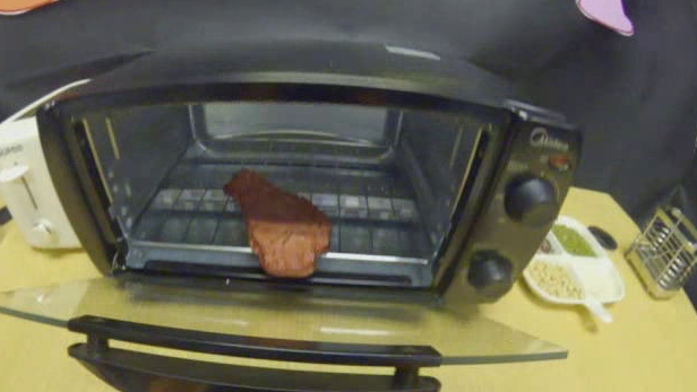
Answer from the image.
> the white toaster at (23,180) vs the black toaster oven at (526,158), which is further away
the white toaster
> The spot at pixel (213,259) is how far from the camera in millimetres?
approx. 257 millimetres
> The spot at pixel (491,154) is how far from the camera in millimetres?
approx. 203 millimetres
